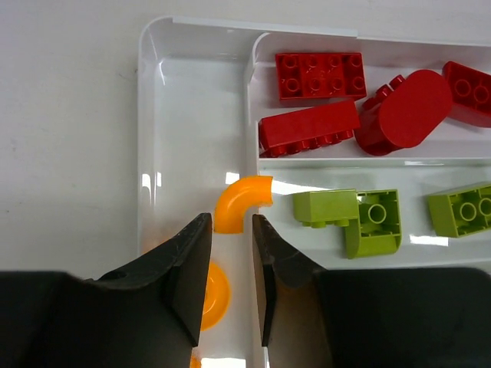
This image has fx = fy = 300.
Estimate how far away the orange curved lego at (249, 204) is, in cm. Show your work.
True span ~ 2.8 cm
Opposite edges: (217, 204), (271, 204)
Apparent span = 271 - 217 = 54 px
Depth = focal length * true span / apparent span = 300 * 2.8 / 54 = 15.6 cm
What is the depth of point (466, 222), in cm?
21.5
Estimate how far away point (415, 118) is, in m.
0.199
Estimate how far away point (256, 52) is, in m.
0.192
